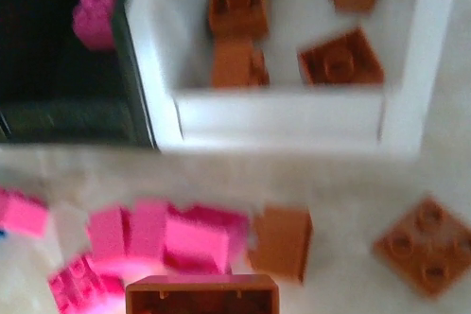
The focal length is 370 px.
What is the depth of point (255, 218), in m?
0.166
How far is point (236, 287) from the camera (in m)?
0.076
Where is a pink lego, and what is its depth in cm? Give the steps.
Pixel: (85, 296)
Edge pixels: (58, 308), (107, 276)
Size in pixels = √((107 − 58)² + (308 − 276)²) = 59 px
Real size ≈ 3.2 cm
Distance = focal length × real size ÷ size in pixels = 370 × 3.2 ÷ 59 = 20.1 cm
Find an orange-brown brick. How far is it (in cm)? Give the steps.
Pixel: (430, 247)
Edge pixels: (403, 277), (460, 220)
Size in pixels = √((460 − 403)² + (277 − 220)²) = 81 px
Real size ≈ 3.3 cm
Distance = focal length × real size ÷ size in pixels = 370 × 3.3 ÷ 81 = 15.1 cm
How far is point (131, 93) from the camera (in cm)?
18.1
